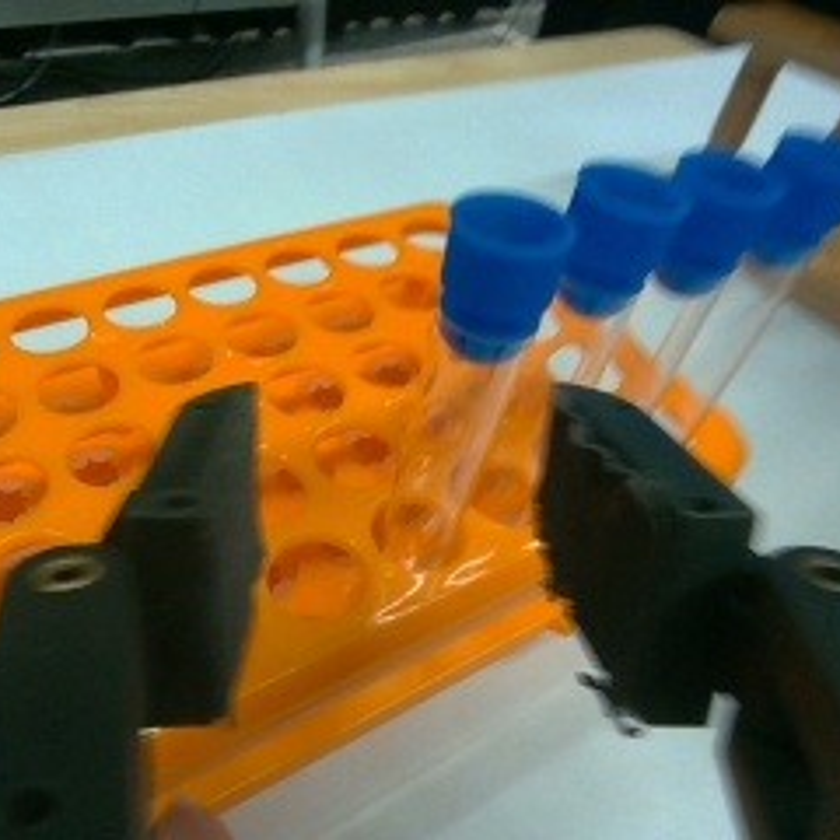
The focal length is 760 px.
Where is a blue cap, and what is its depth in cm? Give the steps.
Pixel: (509, 236)
Opposite edges: (487, 362), (517, 197)
Span in pixels = sqrt((517 - 487)^2 + (362 - 197)^2) = 168 px
Physical span ≈ 2.2 cm
Distance from the camera = focal length * physical span / span in pixels = 760 * 2.2 / 168 = 10.0 cm
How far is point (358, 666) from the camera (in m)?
0.132
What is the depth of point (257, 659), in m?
0.125
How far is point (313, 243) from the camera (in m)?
0.216
